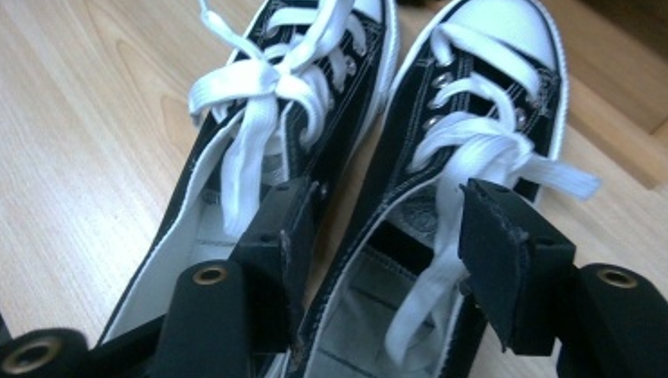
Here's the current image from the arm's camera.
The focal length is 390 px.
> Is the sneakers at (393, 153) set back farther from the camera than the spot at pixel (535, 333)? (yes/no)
Yes.
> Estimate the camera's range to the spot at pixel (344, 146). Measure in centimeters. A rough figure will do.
19cm.
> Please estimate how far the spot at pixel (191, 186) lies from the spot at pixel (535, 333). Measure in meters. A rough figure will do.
0.13m.
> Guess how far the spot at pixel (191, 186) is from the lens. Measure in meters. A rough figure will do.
0.15m.
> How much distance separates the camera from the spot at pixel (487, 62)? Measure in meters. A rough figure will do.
0.18m.
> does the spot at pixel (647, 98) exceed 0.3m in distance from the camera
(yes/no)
No.
